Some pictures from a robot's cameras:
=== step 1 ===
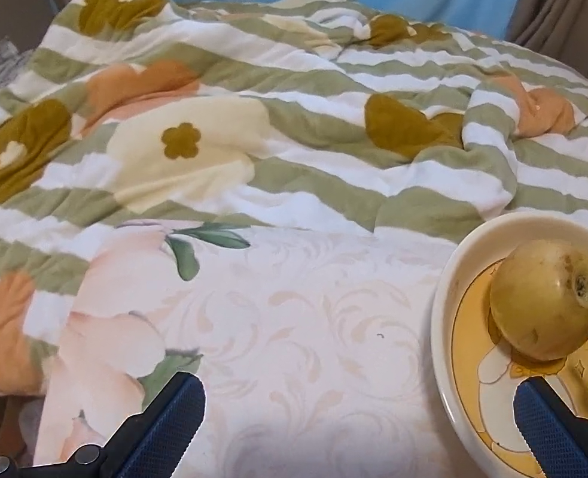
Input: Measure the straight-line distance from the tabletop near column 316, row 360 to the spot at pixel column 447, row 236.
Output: 28.6 centimetres
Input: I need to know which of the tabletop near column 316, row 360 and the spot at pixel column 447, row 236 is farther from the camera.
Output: the spot at pixel column 447, row 236
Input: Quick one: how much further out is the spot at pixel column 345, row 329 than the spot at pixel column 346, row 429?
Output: 3.5 centimetres
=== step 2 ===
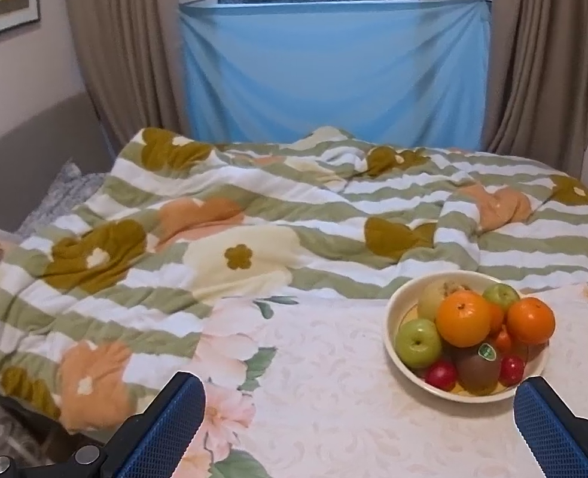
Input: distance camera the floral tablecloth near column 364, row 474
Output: 29.0 centimetres
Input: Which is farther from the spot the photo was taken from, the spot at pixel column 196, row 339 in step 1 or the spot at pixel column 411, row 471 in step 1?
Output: the spot at pixel column 196, row 339 in step 1
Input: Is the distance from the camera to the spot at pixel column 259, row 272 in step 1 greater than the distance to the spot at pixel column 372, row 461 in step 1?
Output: yes
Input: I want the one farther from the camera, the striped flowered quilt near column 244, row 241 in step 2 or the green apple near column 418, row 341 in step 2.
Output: the striped flowered quilt
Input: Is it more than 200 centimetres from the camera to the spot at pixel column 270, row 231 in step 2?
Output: no
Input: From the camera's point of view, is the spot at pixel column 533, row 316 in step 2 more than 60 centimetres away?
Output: no
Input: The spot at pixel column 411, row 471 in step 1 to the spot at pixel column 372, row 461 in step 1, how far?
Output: 2.2 centimetres
